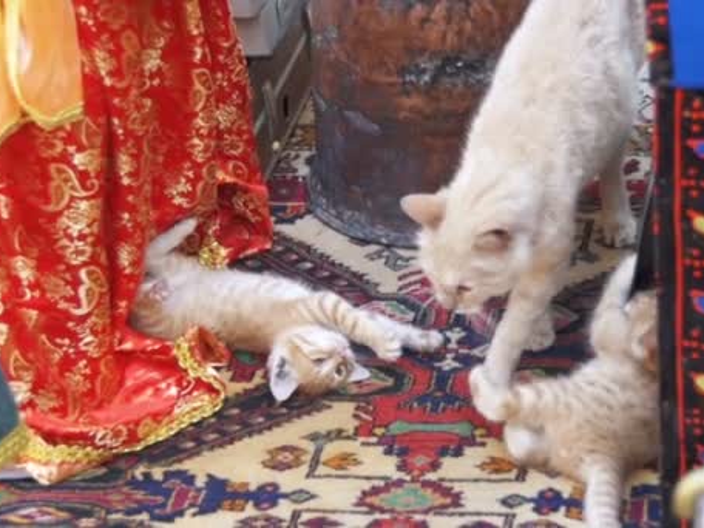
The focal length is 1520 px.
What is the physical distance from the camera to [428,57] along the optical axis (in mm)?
3478

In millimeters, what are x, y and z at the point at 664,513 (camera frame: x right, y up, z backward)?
(468, -373, -2273)

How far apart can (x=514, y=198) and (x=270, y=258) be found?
1.07 metres

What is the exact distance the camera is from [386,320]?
327cm

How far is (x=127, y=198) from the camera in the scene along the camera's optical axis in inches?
122

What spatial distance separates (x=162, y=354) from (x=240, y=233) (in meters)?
0.61

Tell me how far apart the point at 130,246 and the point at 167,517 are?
622 mm

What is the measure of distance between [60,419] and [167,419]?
21 centimetres

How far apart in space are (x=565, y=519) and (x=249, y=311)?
91cm

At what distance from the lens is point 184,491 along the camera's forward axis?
2.83 m

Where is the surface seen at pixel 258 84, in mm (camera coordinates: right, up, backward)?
(-252, 486, -4113)

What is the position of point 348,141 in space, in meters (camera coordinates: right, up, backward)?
(-0.01, 0.30, -3.72)

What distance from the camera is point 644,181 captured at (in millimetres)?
3840

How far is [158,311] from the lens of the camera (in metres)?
3.26

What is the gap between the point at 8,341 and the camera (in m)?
2.91

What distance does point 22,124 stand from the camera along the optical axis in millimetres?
2791

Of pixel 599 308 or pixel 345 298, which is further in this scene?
pixel 345 298

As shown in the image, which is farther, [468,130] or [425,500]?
[468,130]

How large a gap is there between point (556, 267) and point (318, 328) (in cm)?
57

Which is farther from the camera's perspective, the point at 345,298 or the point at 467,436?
the point at 345,298

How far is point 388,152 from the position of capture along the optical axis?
3.64 meters
